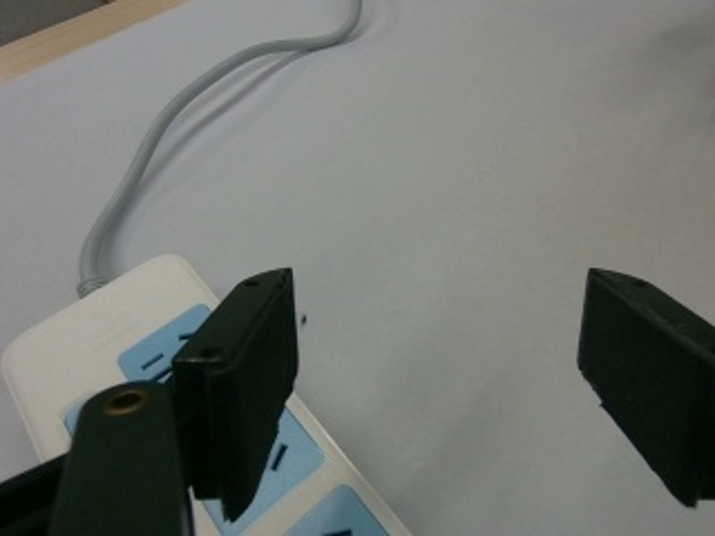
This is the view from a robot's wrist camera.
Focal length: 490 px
<question>Find the depth of point column 463, row 188. (Unit: cm)</question>
<answer>25.4</answer>
<question>Find the depth of point column 10, row 240. (Unit: cm)</question>
<answer>25.3</answer>
<question>Find the depth of the strip near column 137, row 345. (Unit: cm)</question>
<answer>17.7</answer>
<question>Find the depth of point column 358, row 48. (Unit: cm)</question>
<answer>34.7</answer>
<question>Find the depth of point column 546, row 257. (Unit: cm)</question>
<answer>22.3</answer>
<question>Find the depth of point column 322, row 63. (Unit: cm)</question>
<answer>33.5</answer>
<question>Does point column 378, row 132 appear deeper in the image than point column 363, row 376? (yes/no)</question>
<answer>Yes.</answer>
<question>If I drew a straight line from the strip near column 137, row 345 to point column 10, row 240, how long would it be? (Unit: cm)</question>
<answer>12.8</answer>
